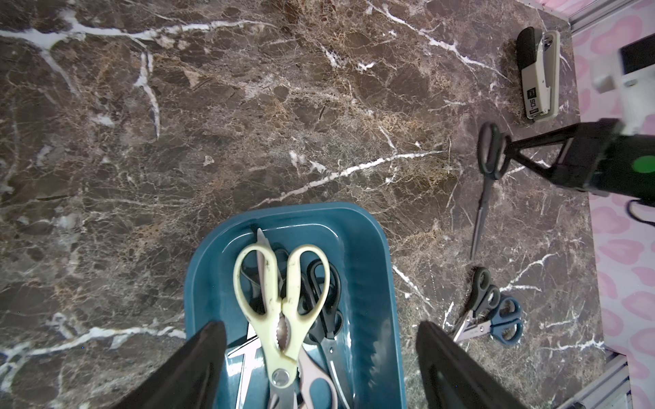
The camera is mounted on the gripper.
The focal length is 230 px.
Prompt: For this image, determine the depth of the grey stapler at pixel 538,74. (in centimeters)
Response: 39

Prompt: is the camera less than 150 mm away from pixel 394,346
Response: no

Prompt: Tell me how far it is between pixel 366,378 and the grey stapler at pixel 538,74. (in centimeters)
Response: 53

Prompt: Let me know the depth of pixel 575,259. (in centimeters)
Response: 45

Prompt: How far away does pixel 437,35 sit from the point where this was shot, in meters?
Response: 0.34

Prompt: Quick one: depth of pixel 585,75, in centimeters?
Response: 55

